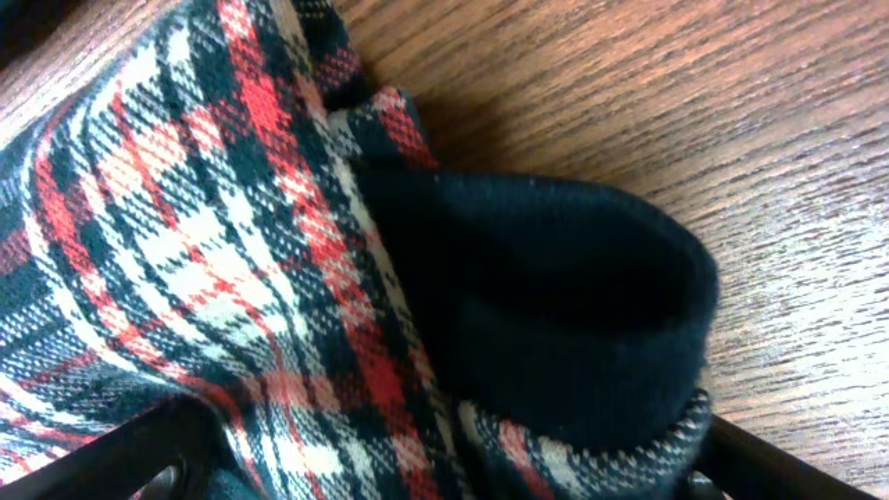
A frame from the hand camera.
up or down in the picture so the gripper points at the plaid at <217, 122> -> Up
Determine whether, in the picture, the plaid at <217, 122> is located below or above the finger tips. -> Above
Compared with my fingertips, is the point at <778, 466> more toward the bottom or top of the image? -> Bottom
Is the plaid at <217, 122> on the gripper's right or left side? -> Left
